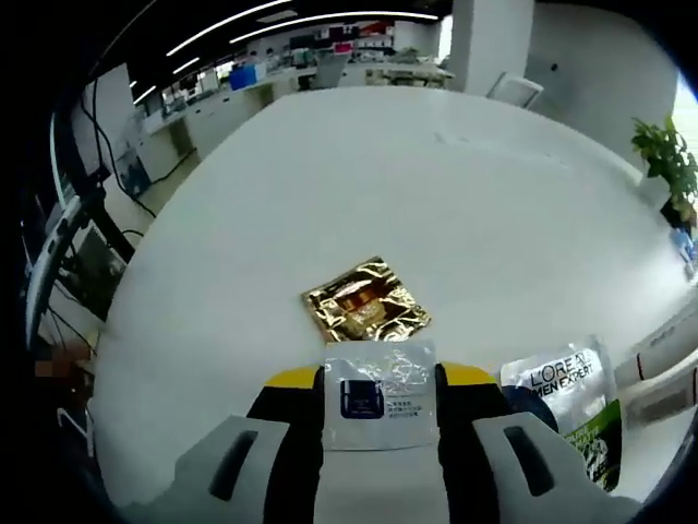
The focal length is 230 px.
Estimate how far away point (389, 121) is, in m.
0.359
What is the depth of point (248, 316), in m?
0.143
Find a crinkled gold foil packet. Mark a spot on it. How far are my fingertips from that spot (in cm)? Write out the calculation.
Where the fingertips would meet: at (367, 357), depth ≈ 12.4 cm
Crinkled gold foil packet: at (364, 305), depth ≈ 14.6 cm
Forward = object depth - fingertip depth = 14.6 - 12.4 = 2.2 cm
Right of the fingertips ≈ -0.2 cm
Down from the fingertips ≈ -2.7 cm
Distance = √(forward² + right² + down²) = √(2.2² + (-0.2)² + (-2.7)²) = 3.5 cm
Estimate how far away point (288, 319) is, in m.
0.142
